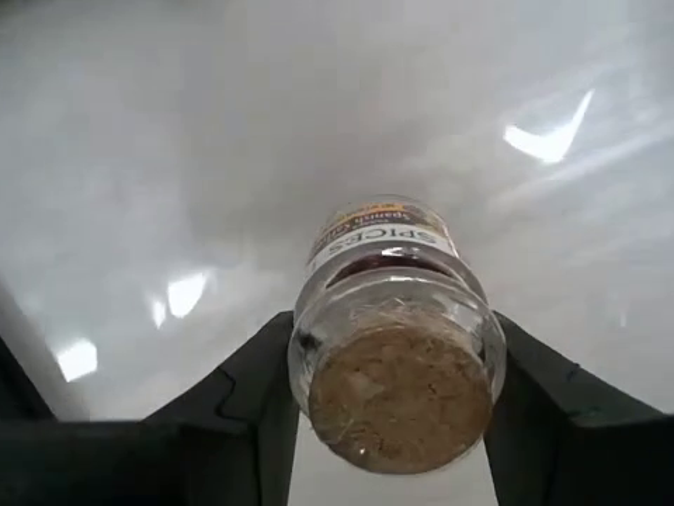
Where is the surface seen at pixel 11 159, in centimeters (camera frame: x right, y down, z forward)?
(-10.2, -2.9, 14.3)

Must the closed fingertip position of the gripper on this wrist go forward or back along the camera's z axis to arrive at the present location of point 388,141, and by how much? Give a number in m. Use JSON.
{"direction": "forward", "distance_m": 0.034}

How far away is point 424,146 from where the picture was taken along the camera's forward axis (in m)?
0.144

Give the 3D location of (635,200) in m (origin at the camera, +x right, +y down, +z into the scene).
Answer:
(0.099, -0.018, 0.150)

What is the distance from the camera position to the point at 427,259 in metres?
0.087

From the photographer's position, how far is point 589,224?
0.152m

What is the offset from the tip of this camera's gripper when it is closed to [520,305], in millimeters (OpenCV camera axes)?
(54, -1, 51)

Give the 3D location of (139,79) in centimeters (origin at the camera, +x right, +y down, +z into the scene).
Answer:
(-5.9, -5.2, 13.7)

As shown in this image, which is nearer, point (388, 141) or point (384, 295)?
point (384, 295)

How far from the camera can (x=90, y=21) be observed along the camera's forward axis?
0.133m

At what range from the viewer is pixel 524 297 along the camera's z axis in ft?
0.522

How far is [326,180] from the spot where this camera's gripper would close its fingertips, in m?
0.059

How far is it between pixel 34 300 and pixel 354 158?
12.1 cm

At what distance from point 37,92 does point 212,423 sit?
13.1 cm

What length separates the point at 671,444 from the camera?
0.045 metres

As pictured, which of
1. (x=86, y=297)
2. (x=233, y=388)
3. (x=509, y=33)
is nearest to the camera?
(x=233, y=388)

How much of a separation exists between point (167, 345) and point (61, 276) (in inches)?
1.68

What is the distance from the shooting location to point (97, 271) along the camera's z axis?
0.508 feet

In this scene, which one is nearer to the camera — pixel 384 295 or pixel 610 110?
pixel 384 295

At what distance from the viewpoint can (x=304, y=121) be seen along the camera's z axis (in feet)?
0.463

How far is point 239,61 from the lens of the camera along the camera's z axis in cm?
13.6

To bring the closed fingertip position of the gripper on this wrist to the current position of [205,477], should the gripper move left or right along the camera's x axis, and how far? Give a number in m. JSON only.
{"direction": "left", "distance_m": 0.025}

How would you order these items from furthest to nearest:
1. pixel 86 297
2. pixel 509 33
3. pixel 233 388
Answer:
pixel 86 297
pixel 509 33
pixel 233 388

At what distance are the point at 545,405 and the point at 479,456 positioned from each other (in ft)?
0.425

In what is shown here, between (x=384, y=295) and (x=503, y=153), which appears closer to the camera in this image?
(x=384, y=295)

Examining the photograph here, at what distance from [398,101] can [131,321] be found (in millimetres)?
118

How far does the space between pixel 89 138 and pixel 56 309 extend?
62 mm
